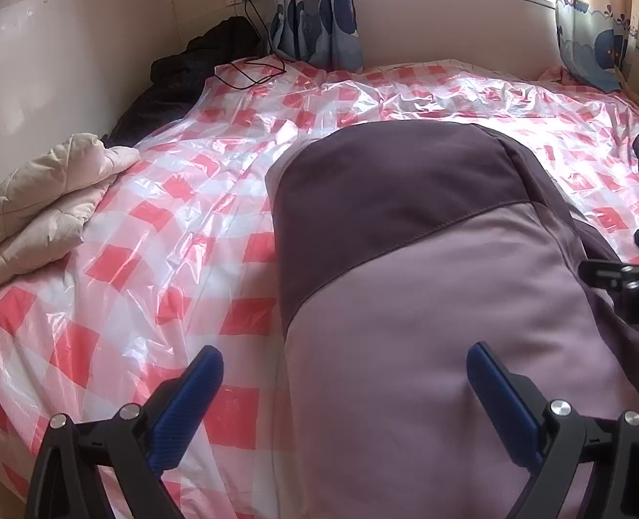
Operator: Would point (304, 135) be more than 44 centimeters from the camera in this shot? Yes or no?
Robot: Yes
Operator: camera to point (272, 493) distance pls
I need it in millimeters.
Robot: 172 millimeters
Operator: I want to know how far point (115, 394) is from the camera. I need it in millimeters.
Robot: 205 millimeters
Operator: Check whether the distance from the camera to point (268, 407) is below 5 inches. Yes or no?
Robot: No
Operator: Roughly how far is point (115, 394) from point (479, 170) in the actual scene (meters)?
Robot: 0.341 meters
